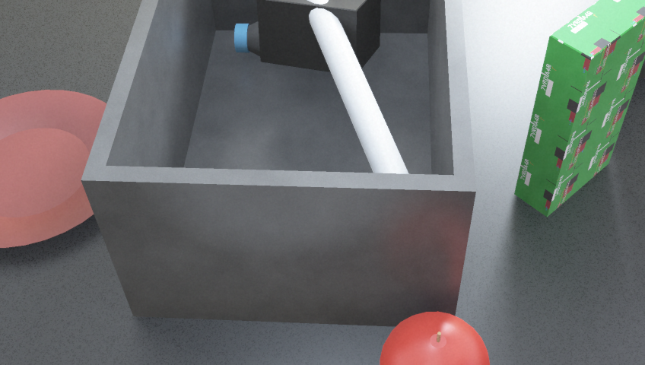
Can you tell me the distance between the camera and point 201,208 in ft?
1.842

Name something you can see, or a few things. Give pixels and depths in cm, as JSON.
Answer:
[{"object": "box", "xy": [581, 101], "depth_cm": 62.5}]

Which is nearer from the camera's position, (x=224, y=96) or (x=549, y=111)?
(x=549, y=111)

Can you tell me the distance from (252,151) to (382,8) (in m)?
0.220

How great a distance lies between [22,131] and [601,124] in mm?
545

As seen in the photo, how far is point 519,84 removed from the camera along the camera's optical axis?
0.843 meters

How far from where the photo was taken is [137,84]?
2.039ft

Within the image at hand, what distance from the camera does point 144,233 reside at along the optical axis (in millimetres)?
587

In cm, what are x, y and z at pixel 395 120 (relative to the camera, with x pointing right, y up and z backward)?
(7.2, 6.1, -81.0)

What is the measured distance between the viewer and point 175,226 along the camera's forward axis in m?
0.579

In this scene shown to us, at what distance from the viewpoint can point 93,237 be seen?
0.730 m

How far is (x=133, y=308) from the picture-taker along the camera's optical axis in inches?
26.20

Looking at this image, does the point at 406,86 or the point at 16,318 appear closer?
the point at 16,318

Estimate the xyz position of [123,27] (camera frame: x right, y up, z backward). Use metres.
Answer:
(-0.223, 0.174, -0.924)

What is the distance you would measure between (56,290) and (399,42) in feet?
1.429

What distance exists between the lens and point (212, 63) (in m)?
0.874

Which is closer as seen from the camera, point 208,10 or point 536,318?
point 536,318

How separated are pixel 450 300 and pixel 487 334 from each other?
53mm
